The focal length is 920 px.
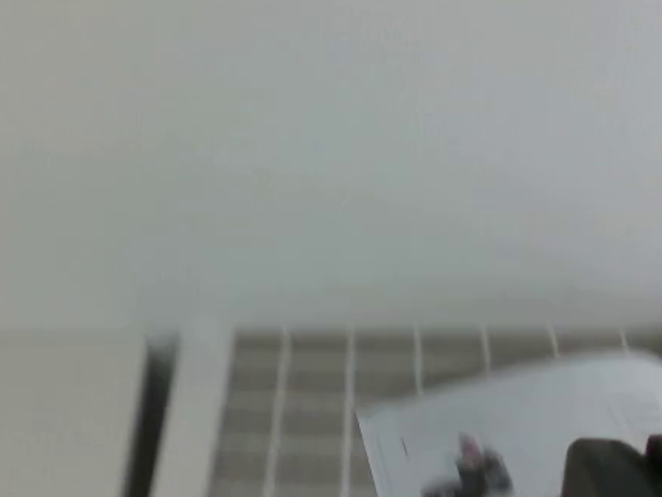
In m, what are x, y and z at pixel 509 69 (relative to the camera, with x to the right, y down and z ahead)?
(0.098, -0.098, 0.520)

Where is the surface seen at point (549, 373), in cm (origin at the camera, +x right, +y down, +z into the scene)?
(14.8, 8.6, 63.9)

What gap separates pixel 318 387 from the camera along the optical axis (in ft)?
2.14

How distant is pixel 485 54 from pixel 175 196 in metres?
0.22

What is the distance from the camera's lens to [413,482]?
0.59 m

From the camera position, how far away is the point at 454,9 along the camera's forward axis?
1.623 ft

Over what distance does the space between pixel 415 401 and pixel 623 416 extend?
132 millimetres

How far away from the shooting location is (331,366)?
666 millimetres

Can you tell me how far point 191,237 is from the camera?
0.63 metres

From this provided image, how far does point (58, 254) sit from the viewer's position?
0.64 meters

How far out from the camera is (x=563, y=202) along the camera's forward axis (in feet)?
1.98

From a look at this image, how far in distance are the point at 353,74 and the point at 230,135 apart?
0.09 m

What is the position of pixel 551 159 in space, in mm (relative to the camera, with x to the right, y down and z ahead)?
(133, -54, 574)

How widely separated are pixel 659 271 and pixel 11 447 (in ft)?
1.51

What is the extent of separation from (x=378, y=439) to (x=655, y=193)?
0.773 ft

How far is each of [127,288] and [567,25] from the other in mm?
351

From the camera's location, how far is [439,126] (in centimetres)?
55.2

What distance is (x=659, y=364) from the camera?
643mm
